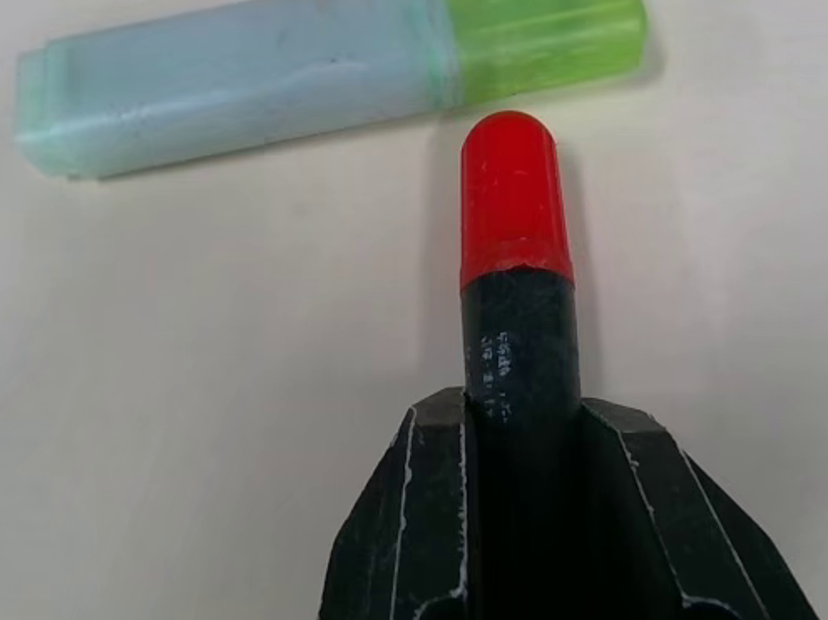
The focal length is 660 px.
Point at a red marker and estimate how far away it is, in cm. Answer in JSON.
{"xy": [512, 211], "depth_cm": 10.2}
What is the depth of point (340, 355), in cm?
11.5
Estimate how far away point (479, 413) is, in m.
0.089
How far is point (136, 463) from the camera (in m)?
0.108
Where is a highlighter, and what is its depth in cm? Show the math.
Location: (313, 59)
Opposite edges: (15, 122), (640, 0)
Size in the image = sqrt((640 - 15)^2 + (122 - 0)^2) = 637 px
True size: about 11.7 cm
Distance = focal length * true size / size in the image = 660 * 11.7 / 637 = 12.1 cm
